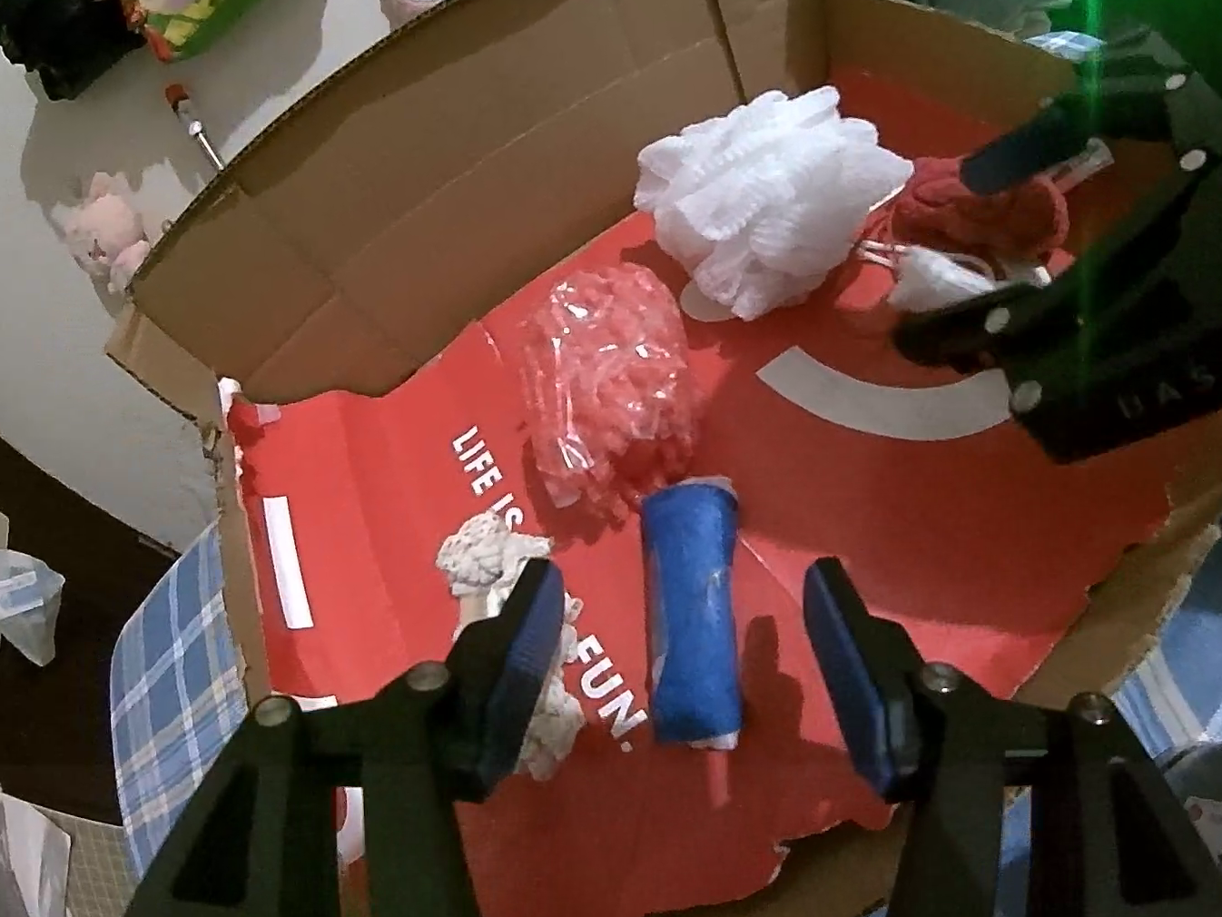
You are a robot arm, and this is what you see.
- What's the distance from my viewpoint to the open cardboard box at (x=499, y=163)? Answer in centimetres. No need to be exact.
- 21cm.
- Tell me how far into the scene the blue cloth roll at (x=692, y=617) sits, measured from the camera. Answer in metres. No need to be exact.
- 0.15m.
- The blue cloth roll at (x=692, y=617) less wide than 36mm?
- Yes.
